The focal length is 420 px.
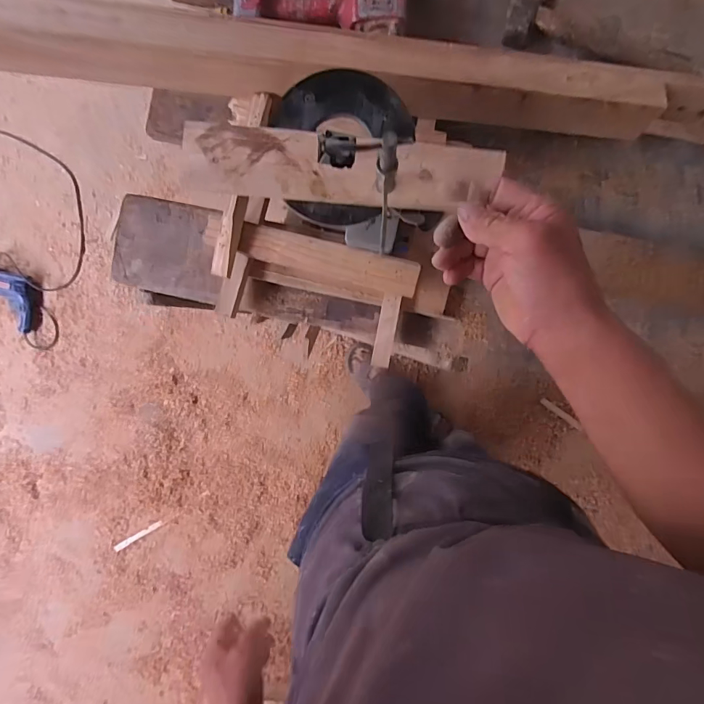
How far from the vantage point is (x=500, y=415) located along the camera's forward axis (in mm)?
1308

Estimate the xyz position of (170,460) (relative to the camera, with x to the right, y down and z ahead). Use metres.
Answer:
(-0.570, 0.342, 1.334)

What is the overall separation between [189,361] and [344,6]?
1.01m

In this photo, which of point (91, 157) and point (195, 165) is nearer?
point (195, 165)

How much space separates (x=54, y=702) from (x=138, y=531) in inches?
26.90

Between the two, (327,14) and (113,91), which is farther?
(113,91)

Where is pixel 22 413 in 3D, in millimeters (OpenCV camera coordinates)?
(-1095, 204, 1405)

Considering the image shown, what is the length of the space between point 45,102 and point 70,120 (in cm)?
10.3

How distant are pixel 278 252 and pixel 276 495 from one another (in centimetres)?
95.1

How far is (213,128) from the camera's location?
0.43m

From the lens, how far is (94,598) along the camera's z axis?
4.621ft

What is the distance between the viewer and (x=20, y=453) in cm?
140.2

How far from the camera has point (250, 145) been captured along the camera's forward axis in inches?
16.63

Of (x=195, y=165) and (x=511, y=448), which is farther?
(x=511, y=448)

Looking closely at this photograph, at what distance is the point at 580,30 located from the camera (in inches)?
23.89

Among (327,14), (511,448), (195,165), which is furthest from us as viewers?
(511,448)

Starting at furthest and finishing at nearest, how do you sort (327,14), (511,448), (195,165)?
(511,448)
(327,14)
(195,165)

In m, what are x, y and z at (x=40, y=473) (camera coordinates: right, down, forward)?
(-1.011, 0.394, 1.374)

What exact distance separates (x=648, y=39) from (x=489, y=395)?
90.9cm

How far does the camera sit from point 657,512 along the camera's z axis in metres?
0.29

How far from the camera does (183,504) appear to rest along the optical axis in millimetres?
1341

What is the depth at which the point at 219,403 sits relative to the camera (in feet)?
4.30

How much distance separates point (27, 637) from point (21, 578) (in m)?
0.20
